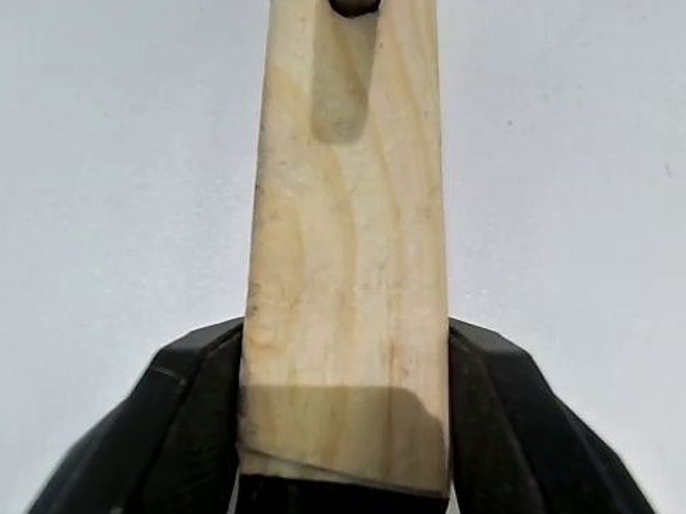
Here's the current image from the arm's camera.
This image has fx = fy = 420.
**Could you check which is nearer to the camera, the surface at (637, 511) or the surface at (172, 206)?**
The surface at (637, 511).

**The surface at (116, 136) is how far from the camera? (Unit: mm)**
125 mm.

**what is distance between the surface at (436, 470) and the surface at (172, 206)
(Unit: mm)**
93 mm.

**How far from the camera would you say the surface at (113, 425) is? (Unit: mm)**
58 mm.

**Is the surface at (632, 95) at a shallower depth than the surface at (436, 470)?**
Nope.

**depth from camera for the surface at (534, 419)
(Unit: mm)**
58 mm.

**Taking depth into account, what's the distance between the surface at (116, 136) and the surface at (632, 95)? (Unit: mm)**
156 mm.

